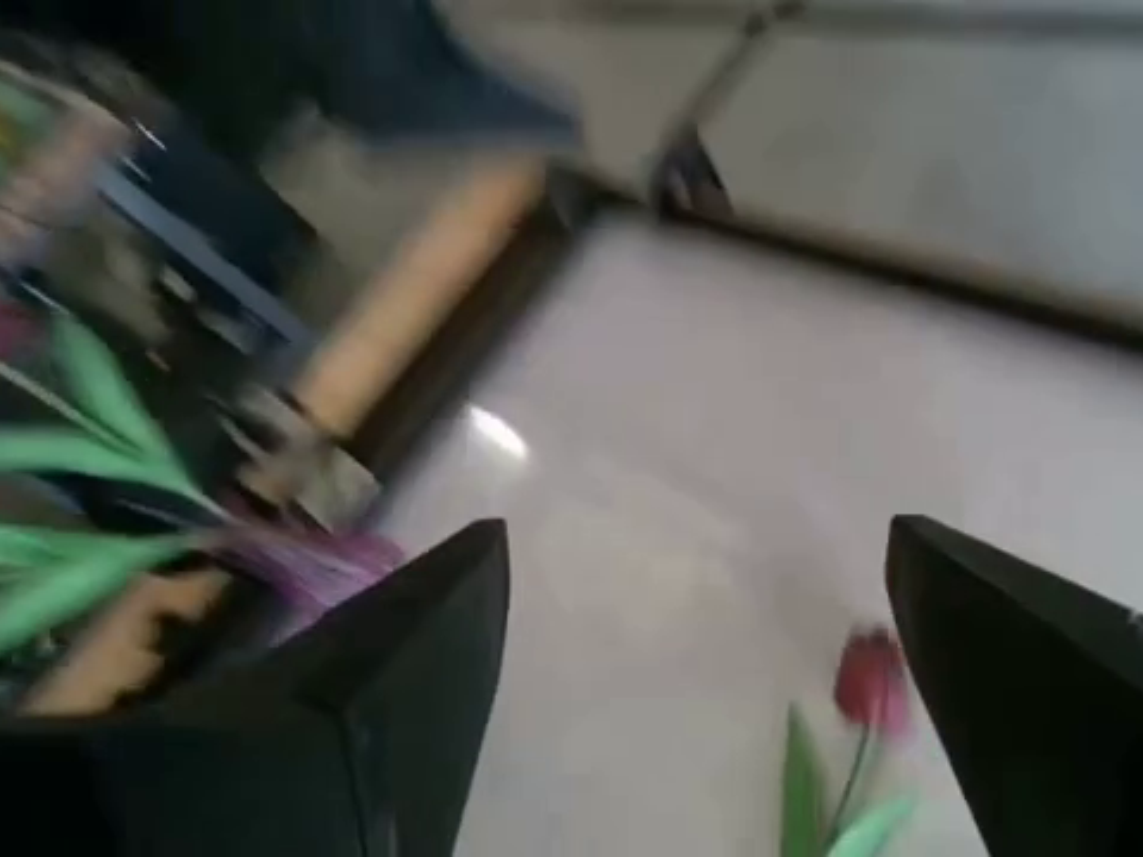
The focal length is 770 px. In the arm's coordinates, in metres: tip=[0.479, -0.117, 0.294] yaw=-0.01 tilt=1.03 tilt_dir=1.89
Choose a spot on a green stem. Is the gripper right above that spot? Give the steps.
Green stem: at (867, 734)
Going straight down, the gripper lands at: (966, 807)
Error right in the picture ≈ -0.036 m
Error up in the picture ≈ 0.033 m
Picture right, in the arm's axes = (cos(yaw), sin(yaw)) = (cos(-0.01), sin(-0.01)) = (1.000, -0.010)
Picture up, in the arm's axes = (-sin(yaw), cos(yaw)) = (0.010, 1.000)
Move = error right × picture right + error up × picture up = -0.036 × (1.000, -0.010) + 0.033 × (0.010, 1.000) = (-0.036, 0.033) m
Goal = tip + move = (0.479, -0.117) + (-0.036, 0.033) = (0.443, -0.084) m
Length of the move = √((-0.036)² + 0.033²) = 0.049 m
Lined up (within 0.02 m)? 0.049 ≥ 0.02, so no
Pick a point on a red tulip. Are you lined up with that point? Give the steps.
Red tulip: at (872, 667)
Going straight down, the gripper lands at: (966, 807)
Error right in the picture ≈ -0.026 m
Error up in the picture ≈ 0.057 m
Picture right, in the arm's axes = (cos(yaw), sin(yaw)) = (cos(-0.01), sin(-0.01)) = (1.000, -0.010)
Picture up, in the arm's axes = (-sin(yaw), cos(yaw)) = (0.010, 1.000)
Move = error right × picture right + error up × picture up = -0.026 × (1.000, -0.010) + 0.057 × (0.010, 1.000) = (-0.025, 0.057) m
Goal = tip + move = (0.479, -0.117) + (-0.025, 0.057) = (0.454, -0.060) m
Length of the move = √((-0.025)² + 0.057²) = 0.062 m
Lined up (within 0.02 m)? 0.062 ≥ 0.02, so no
